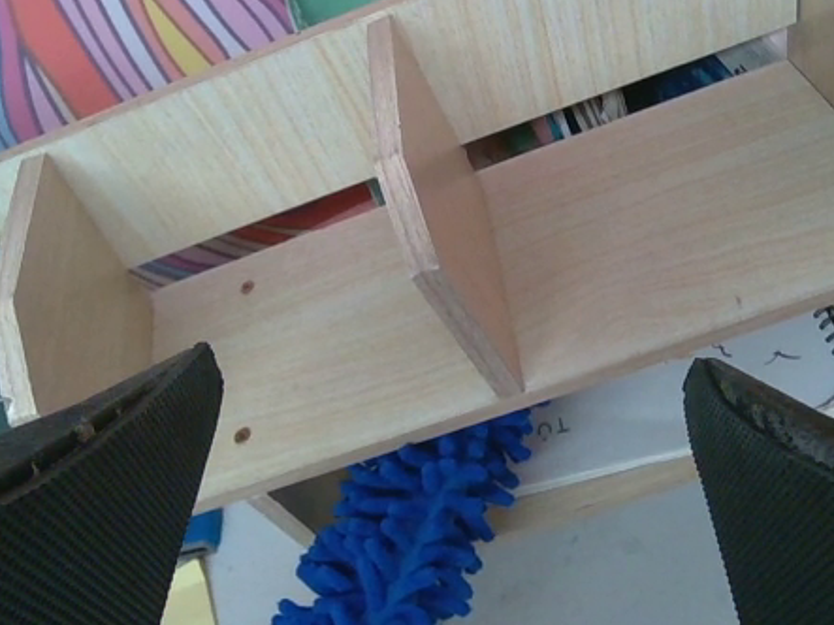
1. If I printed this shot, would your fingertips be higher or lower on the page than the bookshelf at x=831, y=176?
lower
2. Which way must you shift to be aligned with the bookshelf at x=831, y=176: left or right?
right
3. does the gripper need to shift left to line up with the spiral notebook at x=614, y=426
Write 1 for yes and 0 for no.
0
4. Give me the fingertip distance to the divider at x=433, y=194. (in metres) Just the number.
0.140
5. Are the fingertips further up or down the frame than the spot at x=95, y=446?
up
